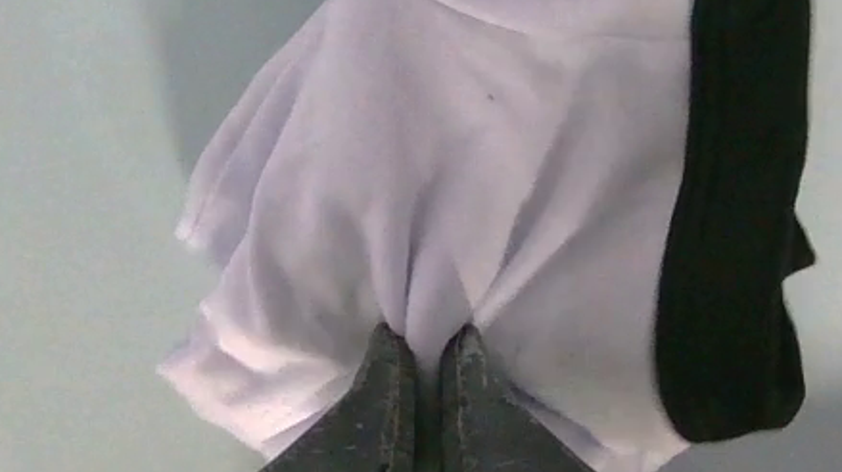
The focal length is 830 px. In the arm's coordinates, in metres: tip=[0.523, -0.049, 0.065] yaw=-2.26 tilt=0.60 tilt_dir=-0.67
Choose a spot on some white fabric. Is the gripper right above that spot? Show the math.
White fabric: at (438, 175)
Spot straight below the gripper: (436, 268)
Offset right in the picture ≈ 0.001 m
Offset up in the picture ≈ 0.032 m
Picture right, in the arm's axes = (cos(yaw), sin(yaw)) = (cos(-2.26), sin(-2.26)) = (-0.636, -0.772)
Picture up, in the arm's axes = (-sin(yaw), cos(yaw)) = (0.772, -0.636)
Move = offset right * picture right + offset up * picture up = 0.001 * (-0.636, -0.772) + 0.032 * (0.772, -0.636) = (0.024, -0.021) m
Goal = tip + move = (0.523, -0.049) + (0.024, -0.021) = (0.547, -0.070) m
Distance to move = sqrt(0.024^2 + (-0.021)^2) = 0.032 m
Lined up (within 0.02 m)? 0.032 >= 0.02, so no
